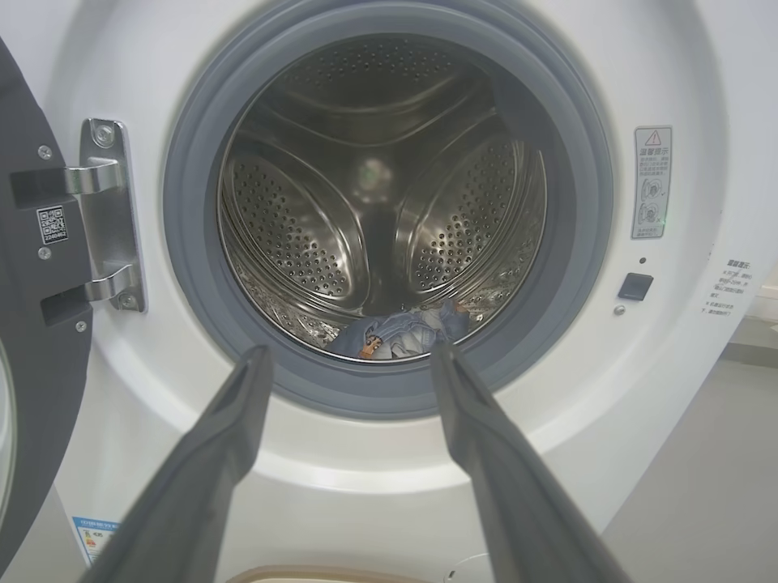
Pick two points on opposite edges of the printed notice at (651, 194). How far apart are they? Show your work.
Actual span ≈ 7.8 cm
Endpoints: (650, 237), (654, 127)
Apparent span = √((654 - 650)² + (237 - 127)²) = 110 px
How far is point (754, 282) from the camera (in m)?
0.287
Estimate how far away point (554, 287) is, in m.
0.308
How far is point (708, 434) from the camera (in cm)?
82.8
